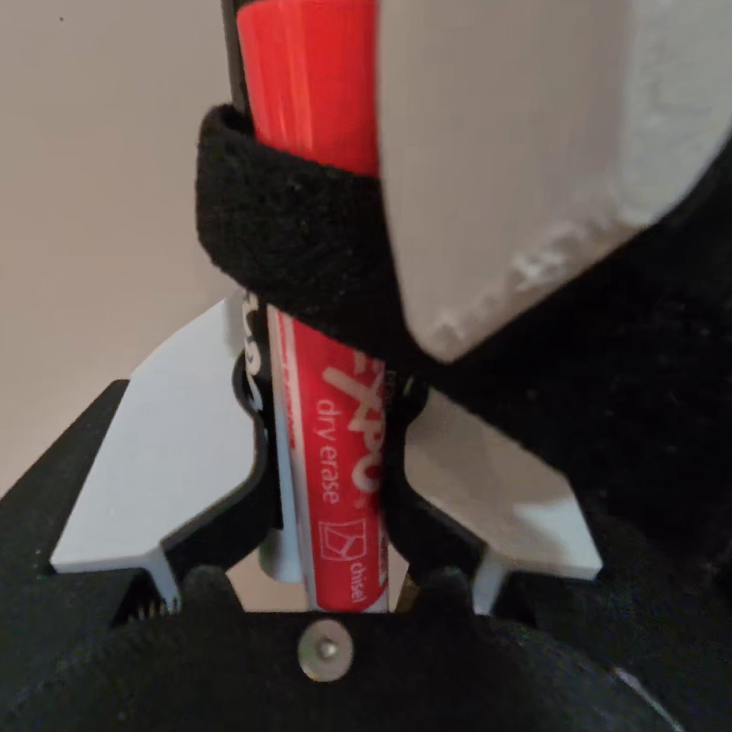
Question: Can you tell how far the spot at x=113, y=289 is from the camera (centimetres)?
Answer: 16.3

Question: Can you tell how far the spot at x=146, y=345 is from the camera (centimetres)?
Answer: 17.3

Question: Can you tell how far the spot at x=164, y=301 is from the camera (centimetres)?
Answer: 16.8

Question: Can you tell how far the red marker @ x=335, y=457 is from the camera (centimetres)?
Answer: 7.6

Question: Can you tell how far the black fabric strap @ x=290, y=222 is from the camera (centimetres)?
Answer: 4.7

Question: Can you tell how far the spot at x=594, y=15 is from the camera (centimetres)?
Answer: 2.3

